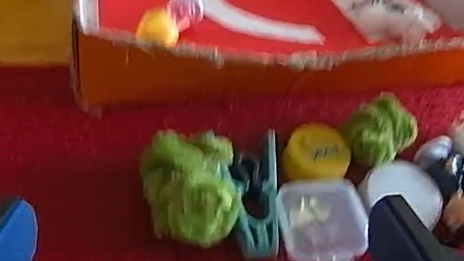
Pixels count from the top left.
If the arm on the image's right takes whichever of the two is further right, which does it take, the green yarn ball or the yellow cap at x=318, y=152? Answer: the yellow cap
Gust hitting the dark figurine on its centre-facing side: would it move left or right in the photo? Answer: right
With pixel columns counted from the left edge, is the centre column minus the yellow cap at x=318, y=152's column positive or negative? Answer: negative
If the photo were mistakenly rotated 180 degrees and then flipped top-to-bottom, which side of centre would the dark figurine be on, right or left? Answer: left
